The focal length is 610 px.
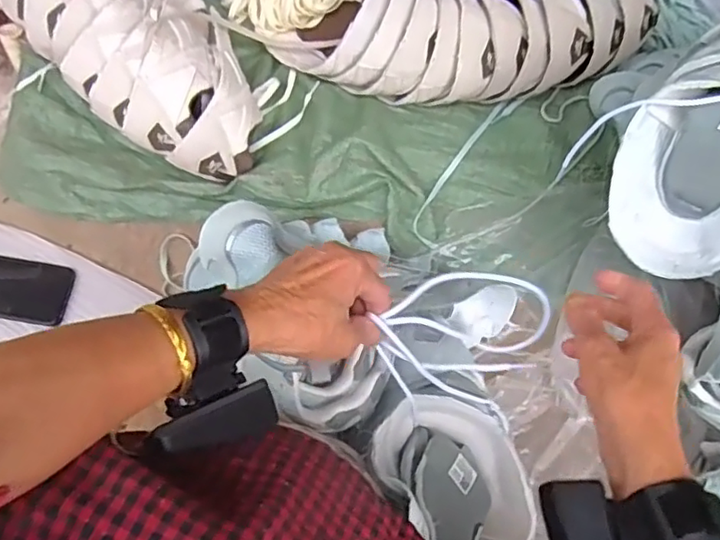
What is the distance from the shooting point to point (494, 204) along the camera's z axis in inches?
29.92

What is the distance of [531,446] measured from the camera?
0.672 meters

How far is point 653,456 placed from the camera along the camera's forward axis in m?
0.319

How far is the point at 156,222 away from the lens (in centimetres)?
77.3

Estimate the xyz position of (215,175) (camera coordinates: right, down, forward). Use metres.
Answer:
(-0.172, -0.113, 0.745)

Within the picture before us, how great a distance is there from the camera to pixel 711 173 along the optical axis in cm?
55.2

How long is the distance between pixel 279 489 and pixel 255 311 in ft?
0.335

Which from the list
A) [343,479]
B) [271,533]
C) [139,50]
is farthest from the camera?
[139,50]

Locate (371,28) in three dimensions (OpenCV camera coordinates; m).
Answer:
(0.015, -0.282, 0.729)

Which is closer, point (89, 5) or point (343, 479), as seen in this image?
point (343, 479)

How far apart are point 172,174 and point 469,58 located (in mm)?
389

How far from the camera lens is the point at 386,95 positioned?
0.790 meters

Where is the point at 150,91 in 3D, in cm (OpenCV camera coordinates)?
(-22.9, -19.5, 69.0)

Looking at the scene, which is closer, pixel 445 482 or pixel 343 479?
pixel 343 479

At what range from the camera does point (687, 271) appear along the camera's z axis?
553mm

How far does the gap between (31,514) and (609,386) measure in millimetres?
310

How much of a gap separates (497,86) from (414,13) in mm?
136

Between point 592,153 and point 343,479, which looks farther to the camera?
point 592,153

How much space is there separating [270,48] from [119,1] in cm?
19.3

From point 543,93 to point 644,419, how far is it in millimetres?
581

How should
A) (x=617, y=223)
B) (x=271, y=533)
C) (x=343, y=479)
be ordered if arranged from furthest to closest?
(x=617, y=223) → (x=343, y=479) → (x=271, y=533)

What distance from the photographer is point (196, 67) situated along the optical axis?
70.7cm

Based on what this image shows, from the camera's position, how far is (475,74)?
0.749 metres
